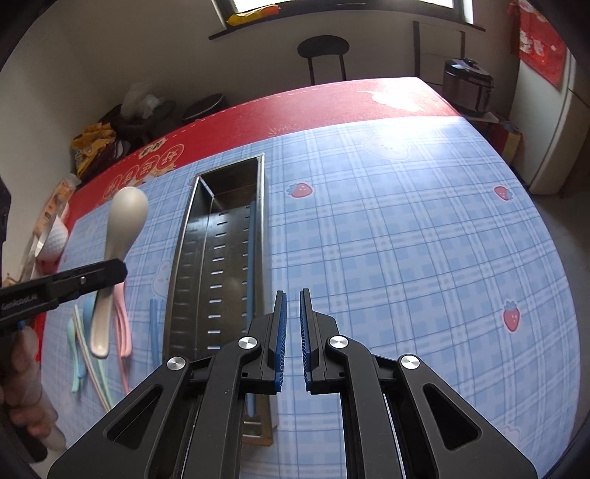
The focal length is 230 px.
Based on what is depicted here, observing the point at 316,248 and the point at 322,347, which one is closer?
the point at 322,347

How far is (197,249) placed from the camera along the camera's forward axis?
23.9 cm

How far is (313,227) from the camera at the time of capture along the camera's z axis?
232 millimetres

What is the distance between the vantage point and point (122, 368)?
191 mm

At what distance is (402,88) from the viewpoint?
357 mm

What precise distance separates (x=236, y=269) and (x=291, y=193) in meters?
0.108

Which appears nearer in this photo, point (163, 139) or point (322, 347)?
point (322, 347)

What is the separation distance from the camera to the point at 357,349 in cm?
7.2

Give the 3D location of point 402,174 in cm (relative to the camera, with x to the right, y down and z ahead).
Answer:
(13.2, -8.3, 24.0)

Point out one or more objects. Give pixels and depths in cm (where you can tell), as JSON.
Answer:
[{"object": "blue plaid cloth", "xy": [405, 258], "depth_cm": 19.0}, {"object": "tray", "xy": [184, 250], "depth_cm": 21.6}, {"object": "spoon", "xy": [125, 221], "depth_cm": 13.9}, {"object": "blue chopstick", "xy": [251, 265]}]

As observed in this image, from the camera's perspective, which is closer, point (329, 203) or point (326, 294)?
point (326, 294)

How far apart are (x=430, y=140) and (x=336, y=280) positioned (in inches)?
9.97

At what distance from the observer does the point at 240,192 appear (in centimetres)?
28.5

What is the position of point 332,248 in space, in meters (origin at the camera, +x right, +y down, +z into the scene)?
(0.039, 0.004, 0.215)

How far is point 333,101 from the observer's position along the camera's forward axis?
36.8cm

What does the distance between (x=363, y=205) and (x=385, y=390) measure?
0.197m

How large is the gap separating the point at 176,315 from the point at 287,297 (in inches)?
4.10

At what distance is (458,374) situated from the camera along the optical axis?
12.5cm
